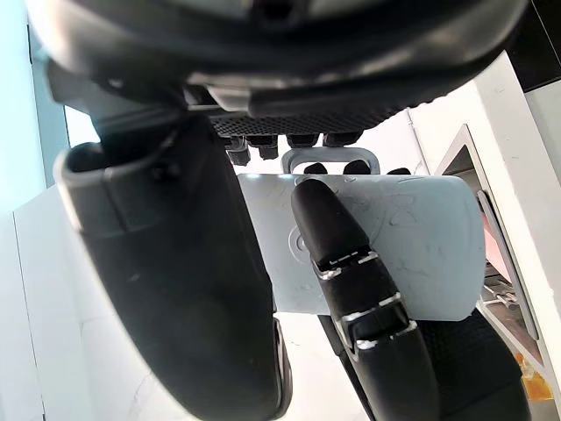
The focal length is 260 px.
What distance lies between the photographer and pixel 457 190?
0.111m

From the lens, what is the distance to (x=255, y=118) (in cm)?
7.8

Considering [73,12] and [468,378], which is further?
[468,378]

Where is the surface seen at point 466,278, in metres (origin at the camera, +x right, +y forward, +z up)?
(0.074, 0.108, -0.027)

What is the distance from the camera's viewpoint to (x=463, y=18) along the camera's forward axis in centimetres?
4.5

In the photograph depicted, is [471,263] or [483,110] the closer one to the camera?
[471,263]

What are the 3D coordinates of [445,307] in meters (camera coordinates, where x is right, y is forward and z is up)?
(0.066, 0.109, -0.039)

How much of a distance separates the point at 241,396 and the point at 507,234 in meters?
0.404

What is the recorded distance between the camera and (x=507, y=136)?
286 millimetres

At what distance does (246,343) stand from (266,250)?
1.95 inches

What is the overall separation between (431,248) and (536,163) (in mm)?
269

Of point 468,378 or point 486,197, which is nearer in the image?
point 468,378

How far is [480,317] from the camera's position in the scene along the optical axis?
0.112 metres

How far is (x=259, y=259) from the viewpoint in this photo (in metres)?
0.069

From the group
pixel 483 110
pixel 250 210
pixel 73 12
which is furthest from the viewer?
pixel 483 110

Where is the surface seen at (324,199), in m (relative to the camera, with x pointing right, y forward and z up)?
(0.014, 0.096, 0.005)

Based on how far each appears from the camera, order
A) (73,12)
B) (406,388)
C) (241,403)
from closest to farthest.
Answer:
(73,12), (241,403), (406,388)

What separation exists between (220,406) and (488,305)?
0.741 meters

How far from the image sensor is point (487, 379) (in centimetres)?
9.8

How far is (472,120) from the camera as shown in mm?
341

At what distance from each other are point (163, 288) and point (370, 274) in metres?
0.067

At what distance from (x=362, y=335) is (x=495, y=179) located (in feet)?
1.108

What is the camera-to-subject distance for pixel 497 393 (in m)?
0.097
